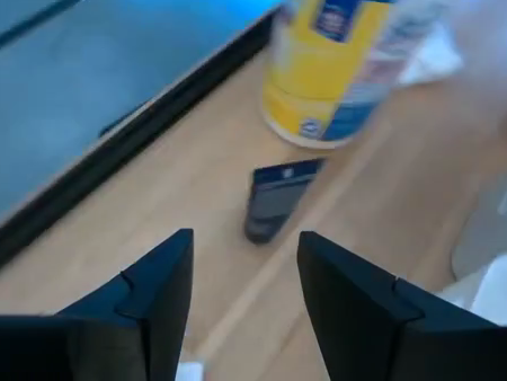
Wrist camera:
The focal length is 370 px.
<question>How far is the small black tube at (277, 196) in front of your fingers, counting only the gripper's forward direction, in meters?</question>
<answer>0.120 meters.</answer>
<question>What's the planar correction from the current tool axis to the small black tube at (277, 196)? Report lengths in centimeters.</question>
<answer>It's 3.2 centimeters right and 3.3 centimeters down in the gripper's frame.</answer>
